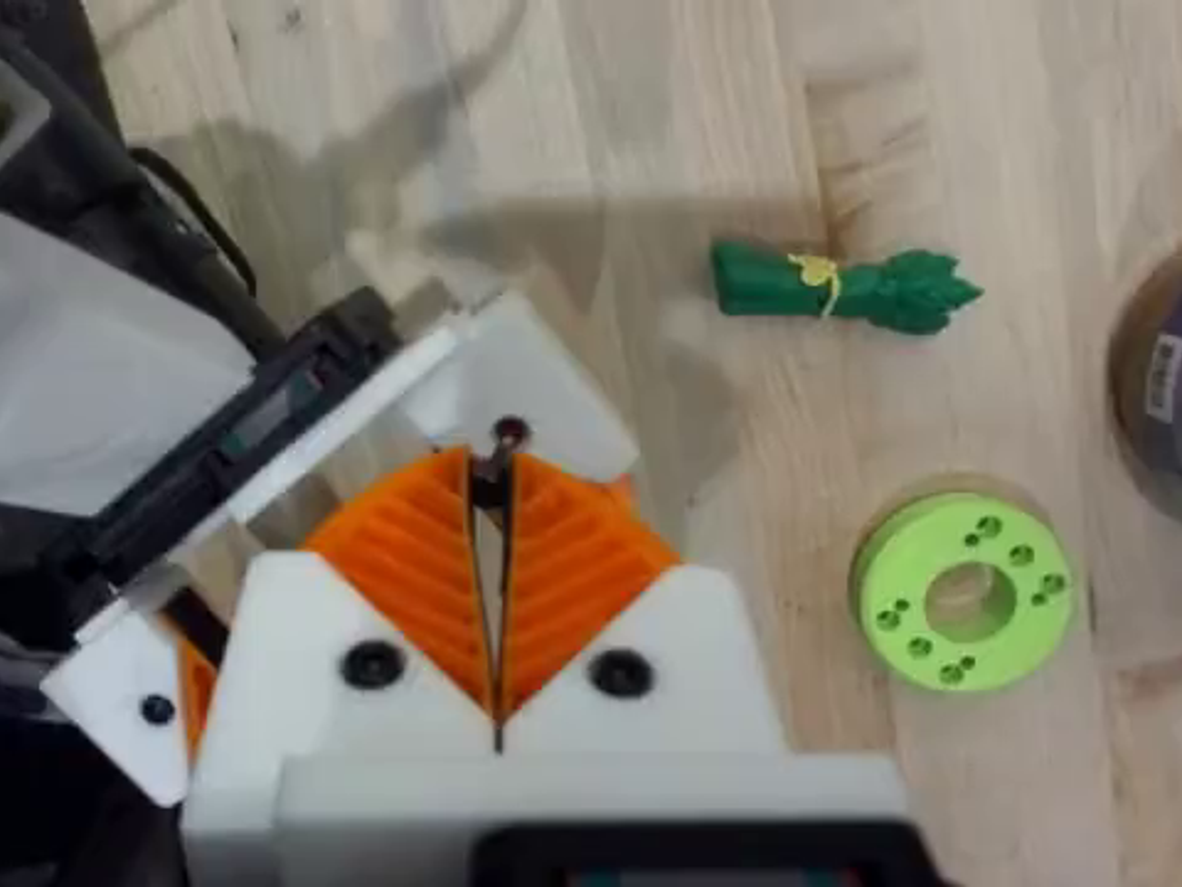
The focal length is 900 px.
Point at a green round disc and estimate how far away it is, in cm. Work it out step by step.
Pixel: (964, 577)
Edge pixels: (867, 640), (1056, 545)
Size in pixels = sqrt((1056 - 867)**2 + (640 - 545)**2) = 212 px
True size ~ 8.6 cm
Depth = focal length * true size / size in pixels = 900 * 8.6 / 212 = 36.5 cm
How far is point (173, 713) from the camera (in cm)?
25.2
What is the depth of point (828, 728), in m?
0.425
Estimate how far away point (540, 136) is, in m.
0.381
